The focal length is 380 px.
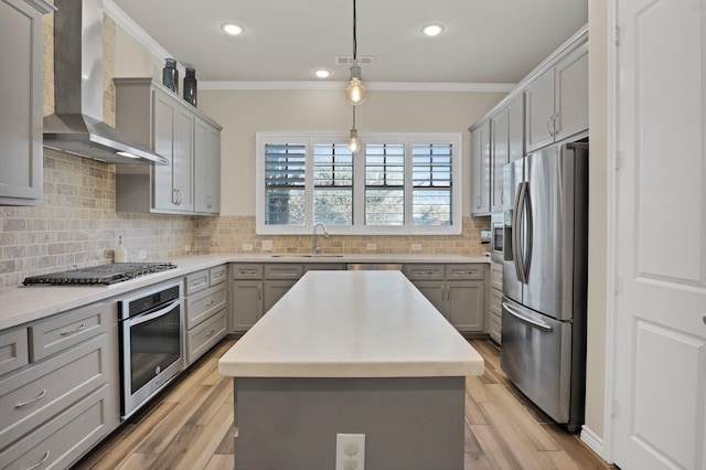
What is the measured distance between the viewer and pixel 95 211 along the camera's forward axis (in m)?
2.85

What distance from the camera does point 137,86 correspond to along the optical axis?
302cm

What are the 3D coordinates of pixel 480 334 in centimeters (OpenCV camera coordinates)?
(137, 108, 411)

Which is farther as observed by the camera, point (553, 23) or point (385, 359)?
point (553, 23)

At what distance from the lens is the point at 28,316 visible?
5.11 ft

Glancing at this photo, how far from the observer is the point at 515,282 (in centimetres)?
278

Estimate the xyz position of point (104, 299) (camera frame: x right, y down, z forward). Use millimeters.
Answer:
(-1351, 351, 2068)

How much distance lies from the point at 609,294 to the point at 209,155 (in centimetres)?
388

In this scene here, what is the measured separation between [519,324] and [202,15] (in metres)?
3.45

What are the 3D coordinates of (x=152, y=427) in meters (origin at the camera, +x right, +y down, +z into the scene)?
(-1.23, 1.18, 2.34)

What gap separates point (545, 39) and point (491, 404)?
315 cm

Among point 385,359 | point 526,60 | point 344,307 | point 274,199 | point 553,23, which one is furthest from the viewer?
point 274,199

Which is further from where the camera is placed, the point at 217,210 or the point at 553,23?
the point at 217,210

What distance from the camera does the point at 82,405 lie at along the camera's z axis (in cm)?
190

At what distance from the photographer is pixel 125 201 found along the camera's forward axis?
10.0 feet

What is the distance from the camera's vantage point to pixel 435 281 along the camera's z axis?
4012 mm

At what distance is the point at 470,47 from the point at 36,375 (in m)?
3.97

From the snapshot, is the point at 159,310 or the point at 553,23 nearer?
the point at 159,310

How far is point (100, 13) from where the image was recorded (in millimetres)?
2537

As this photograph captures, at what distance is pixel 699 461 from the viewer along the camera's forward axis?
58.7 inches

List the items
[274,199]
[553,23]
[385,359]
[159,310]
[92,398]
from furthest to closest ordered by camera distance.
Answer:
[274,199] > [553,23] > [159,310] > [92,398] > [385,359]

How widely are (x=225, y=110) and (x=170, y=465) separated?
379cm

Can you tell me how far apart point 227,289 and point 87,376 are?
2.10m
